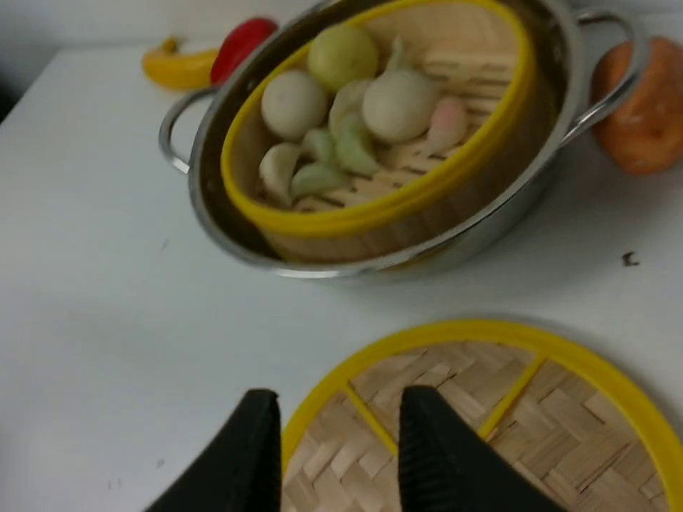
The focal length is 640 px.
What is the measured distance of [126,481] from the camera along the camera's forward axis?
41.3 centimetres

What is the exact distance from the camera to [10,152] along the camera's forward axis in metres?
0.693

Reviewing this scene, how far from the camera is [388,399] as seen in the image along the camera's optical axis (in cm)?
36.4

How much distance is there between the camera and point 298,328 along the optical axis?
16.96 inches

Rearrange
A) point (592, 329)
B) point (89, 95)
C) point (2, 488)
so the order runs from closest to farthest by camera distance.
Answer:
point (592, 329) < point (2, 488) < point (89, 95)

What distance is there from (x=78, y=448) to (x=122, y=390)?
0.158 feet

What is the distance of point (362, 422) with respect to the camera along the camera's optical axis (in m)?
0.361

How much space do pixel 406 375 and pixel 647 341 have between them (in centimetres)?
12.8

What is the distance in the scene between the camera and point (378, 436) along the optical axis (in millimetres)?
353

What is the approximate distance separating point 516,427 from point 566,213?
0.157 metres

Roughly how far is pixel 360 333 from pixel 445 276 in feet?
0.218

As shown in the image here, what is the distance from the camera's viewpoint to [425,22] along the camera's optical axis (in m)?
0.453

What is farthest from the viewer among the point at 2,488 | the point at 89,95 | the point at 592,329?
the point at 89,95

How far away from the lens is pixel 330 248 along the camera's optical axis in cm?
37.4

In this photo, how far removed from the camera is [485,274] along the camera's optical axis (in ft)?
1.356

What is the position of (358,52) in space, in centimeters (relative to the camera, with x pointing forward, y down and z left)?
(45.5, -14.3, -1.1)

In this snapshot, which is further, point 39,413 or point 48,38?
point 48,38

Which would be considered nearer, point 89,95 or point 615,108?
point 615,108

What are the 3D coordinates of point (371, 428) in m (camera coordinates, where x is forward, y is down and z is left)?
(0.357, 0.095, -0.017)

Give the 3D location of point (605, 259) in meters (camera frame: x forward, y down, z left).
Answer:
(0.391, 0.002, -0.155)

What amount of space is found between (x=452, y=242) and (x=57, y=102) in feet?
1.823

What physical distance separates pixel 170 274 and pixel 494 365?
10.19 inches

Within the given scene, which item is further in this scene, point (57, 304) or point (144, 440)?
point (57, 304)
